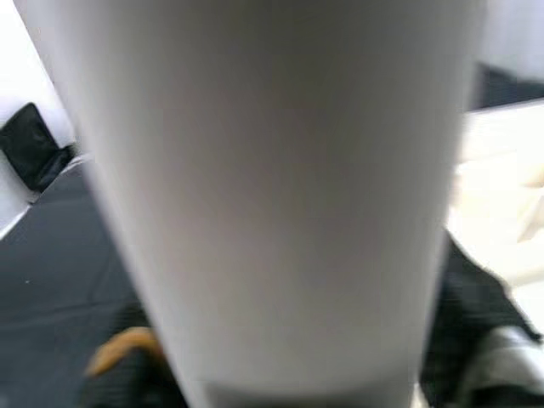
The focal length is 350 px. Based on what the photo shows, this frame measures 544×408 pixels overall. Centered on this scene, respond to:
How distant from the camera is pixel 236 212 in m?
0.048

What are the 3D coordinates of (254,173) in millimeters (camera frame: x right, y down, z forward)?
(-3, -3, 46)

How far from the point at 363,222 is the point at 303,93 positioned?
20 millimetres

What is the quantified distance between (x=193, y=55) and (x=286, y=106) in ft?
0.041

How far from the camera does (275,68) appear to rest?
0.135ft

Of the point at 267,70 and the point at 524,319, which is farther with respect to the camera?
the point at 524,319

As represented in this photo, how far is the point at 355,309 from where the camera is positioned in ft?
0.185

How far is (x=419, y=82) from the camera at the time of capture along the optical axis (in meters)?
0.044

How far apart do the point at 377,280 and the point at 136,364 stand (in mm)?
46

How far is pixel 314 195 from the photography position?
47 millimetres

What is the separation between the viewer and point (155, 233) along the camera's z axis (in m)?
0.052

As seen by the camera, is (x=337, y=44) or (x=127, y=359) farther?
(x=127, y=359)

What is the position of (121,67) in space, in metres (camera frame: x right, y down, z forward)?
(-0.019, -0.016, 0.042)

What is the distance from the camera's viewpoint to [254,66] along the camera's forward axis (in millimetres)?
41

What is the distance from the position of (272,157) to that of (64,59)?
0.031 metres

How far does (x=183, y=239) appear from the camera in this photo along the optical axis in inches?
2.01
